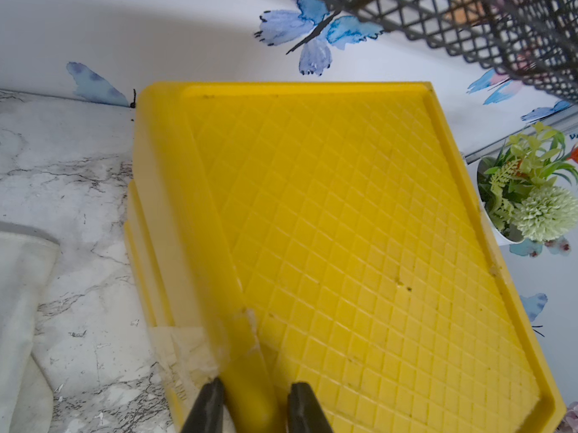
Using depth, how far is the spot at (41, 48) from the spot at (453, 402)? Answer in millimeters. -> Roughly 385 millimeters.
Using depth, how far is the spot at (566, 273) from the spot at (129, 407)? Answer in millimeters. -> Roughly 758 millimeters.
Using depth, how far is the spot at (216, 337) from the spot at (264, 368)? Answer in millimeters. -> Roughly 18 millimeters.
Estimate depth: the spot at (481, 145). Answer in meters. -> The spot at (481, 145) sits about 0.682 meters away.
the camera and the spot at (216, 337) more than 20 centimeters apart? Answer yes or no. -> No
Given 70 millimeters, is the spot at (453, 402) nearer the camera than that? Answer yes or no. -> No
